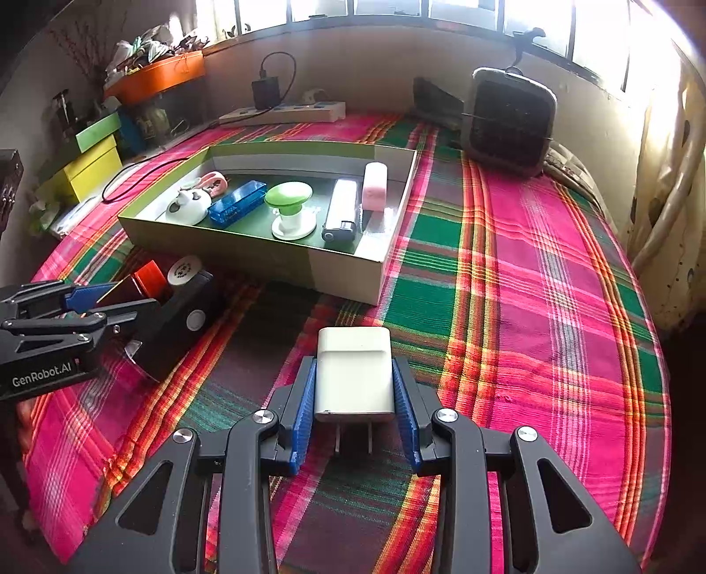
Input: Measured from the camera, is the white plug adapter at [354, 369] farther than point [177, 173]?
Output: No
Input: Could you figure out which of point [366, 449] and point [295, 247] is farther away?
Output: Point [295, 247]
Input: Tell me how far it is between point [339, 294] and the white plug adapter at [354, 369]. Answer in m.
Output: 0.06m
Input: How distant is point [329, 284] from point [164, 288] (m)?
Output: 0.11m
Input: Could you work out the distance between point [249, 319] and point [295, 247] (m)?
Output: 0.05m
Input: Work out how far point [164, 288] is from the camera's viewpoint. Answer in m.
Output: 0.14m
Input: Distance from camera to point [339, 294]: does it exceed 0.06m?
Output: Yes
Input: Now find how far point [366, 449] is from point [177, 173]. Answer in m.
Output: 0.30m
